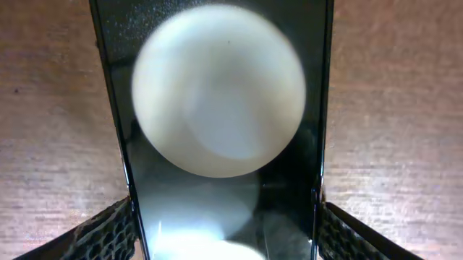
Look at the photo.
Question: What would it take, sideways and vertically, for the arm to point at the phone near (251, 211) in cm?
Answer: 0.9cm right, 0.2cm up.

